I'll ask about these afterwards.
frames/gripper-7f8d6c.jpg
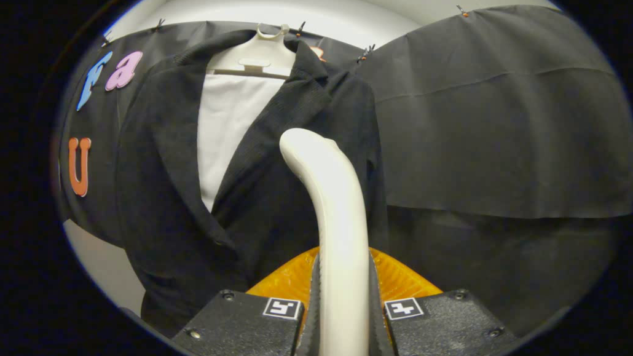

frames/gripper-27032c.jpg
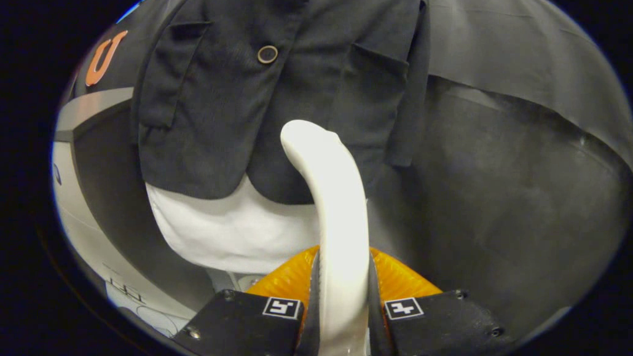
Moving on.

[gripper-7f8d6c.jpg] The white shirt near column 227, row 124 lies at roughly 20.5 cm from the camera.
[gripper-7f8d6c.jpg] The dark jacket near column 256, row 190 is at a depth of 20.2 cm.
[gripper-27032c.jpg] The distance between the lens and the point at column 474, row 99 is 29.6 cm.
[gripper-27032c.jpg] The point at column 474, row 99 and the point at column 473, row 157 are 15.7 cm apart.
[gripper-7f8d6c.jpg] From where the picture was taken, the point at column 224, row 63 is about 21.4 cm away.
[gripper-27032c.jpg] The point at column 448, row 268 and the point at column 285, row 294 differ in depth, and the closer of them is the point at column 285, row 294.
